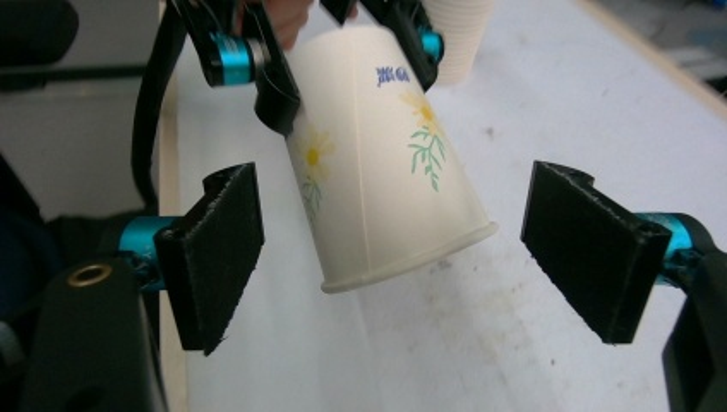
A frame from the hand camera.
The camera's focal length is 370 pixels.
What's the depth to the point at <698, 162>? Roughly 32.8 centimeters.
Which is closest to the camera between the point at <645, 320> and the point at <115, 270>? The point at <115, 270>.
Need depth of the point at <264, 129> from the camera. Roughly 31.0 centimeters.
Next: the point at <57, 146> or the point at <571, 340>, which is closer to the camera? The point at <571, 340>.
Distance, the point at <45, 239> to the point at <571, 340>? Roughly 41.6 centimeters.
distance camera the point at <45, 239> Roughly 32.1 centimeters.
